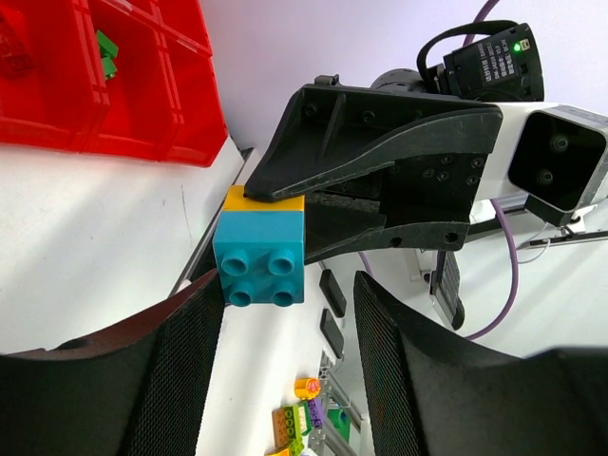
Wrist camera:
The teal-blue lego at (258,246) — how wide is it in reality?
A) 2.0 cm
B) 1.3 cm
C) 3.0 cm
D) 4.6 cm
C)
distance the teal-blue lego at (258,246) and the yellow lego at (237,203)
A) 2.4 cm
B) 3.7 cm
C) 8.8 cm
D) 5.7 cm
A)
